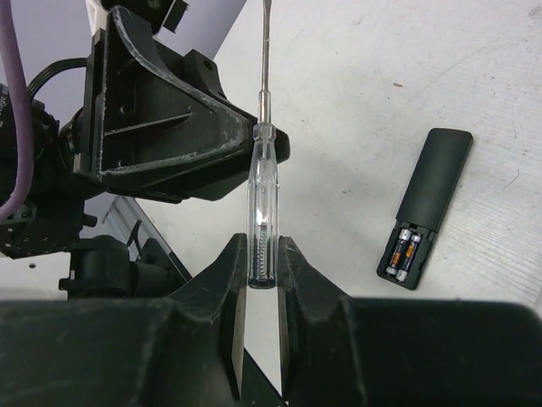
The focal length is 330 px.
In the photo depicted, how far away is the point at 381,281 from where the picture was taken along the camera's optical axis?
31.3cm

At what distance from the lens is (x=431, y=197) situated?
295 millimetres

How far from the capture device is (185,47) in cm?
65.3

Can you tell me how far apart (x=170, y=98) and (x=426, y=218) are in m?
0.235

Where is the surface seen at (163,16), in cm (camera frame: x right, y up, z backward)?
(-7.2, 12.7, -22.5)

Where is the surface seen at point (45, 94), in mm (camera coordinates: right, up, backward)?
(-377, 181, -554)

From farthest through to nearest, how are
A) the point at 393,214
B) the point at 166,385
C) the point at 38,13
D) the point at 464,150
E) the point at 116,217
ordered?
the point at 116,217
the point at 38,13
the point at 393,214
the point at 464,150
the point at 166,385

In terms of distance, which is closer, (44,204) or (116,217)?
(44,204)

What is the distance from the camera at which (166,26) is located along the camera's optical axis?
0.764 ft

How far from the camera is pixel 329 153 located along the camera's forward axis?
396mm

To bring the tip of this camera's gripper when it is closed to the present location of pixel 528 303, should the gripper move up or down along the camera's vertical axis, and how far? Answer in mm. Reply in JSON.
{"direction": "down", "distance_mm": 56}

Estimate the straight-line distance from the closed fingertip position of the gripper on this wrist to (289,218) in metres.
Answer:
0.257

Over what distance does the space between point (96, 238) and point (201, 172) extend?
0.306 m

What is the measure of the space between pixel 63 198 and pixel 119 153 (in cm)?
13.1

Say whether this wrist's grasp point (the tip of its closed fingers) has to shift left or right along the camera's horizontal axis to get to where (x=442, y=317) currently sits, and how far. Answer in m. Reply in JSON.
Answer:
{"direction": "right", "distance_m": 0.020}

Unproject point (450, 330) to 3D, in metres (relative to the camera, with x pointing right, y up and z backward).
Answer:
(0.018, -0.012, -0.032)

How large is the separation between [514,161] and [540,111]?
46 millimetres

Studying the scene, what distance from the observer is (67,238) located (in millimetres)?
281

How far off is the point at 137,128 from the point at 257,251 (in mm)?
91

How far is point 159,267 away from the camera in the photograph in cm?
50.2

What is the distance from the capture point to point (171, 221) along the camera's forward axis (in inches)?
22.09

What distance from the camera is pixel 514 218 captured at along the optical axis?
0.262 m

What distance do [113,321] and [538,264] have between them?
0.997 ft

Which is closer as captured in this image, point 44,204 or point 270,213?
point 270,213

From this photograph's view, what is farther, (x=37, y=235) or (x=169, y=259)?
(x=169, y=259)

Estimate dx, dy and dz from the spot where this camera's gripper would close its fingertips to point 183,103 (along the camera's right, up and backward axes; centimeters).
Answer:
(-3.8, 6.6, -1.1)

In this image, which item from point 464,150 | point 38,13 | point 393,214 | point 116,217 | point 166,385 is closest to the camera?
point 166,385
